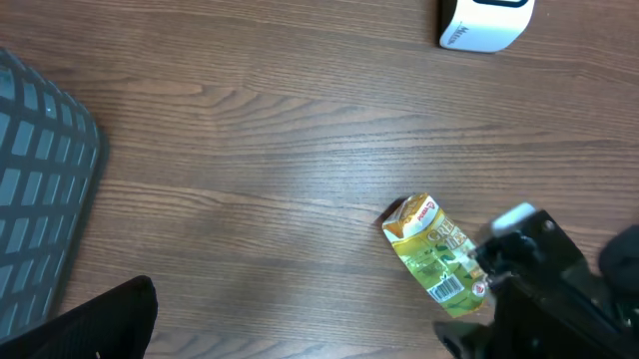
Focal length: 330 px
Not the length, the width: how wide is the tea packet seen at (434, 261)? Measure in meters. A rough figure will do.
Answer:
Around 0.07 m
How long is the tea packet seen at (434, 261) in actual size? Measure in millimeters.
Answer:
Around 125 mm
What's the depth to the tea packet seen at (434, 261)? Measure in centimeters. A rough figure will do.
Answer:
Around 33 cm
